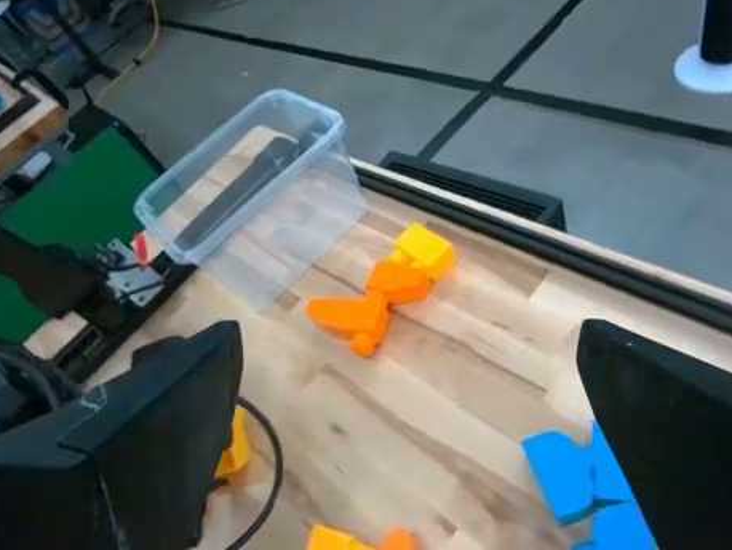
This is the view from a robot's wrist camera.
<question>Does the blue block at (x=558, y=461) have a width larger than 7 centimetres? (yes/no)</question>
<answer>no</answer>
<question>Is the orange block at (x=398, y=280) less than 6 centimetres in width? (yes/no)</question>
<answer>yes</answer>
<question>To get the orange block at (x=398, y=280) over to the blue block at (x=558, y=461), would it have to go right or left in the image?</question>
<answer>right</answer>
